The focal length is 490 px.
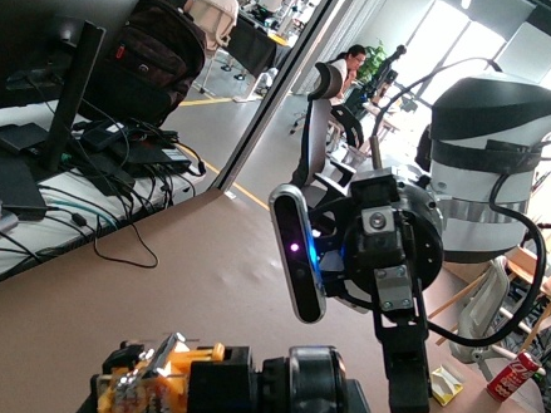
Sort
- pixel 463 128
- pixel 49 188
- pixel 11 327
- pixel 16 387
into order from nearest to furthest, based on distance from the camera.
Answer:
pixel 463 128
pixel 16 387
pixel 11 327
pixel 49 188

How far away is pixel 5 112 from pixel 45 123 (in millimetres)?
95

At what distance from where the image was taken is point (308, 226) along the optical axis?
0.365 m

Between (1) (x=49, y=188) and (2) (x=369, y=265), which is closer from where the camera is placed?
(2) (x=369, y=265)

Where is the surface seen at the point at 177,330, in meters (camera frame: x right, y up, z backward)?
(-0.175, -0.222, -0.857)

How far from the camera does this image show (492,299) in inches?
80.42

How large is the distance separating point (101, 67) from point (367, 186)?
3.688 ft

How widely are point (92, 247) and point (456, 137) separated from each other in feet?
2.376

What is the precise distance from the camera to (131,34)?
4.343 feet

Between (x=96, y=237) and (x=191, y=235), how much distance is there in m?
0.253

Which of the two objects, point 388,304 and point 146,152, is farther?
point 146,152

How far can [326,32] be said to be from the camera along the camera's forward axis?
1.304 m

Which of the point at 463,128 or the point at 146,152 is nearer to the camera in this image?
the point at 463,128

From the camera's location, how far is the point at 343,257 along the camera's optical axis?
0.377 meters

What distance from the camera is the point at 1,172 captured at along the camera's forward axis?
3.069 feet

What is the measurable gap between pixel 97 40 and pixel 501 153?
832 millimetres

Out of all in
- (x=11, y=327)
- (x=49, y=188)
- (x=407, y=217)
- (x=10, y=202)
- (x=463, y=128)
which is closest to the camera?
(x=407, y=217)

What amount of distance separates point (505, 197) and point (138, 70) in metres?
1.202

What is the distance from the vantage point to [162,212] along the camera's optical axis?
3.883 feet

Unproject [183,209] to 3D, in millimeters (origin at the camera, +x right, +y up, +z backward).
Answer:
(-239, -7, -1258)

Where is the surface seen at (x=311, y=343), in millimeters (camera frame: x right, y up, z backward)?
(79, -301, -1064)

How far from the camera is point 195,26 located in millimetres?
1428

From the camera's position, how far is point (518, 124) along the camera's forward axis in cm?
40.6
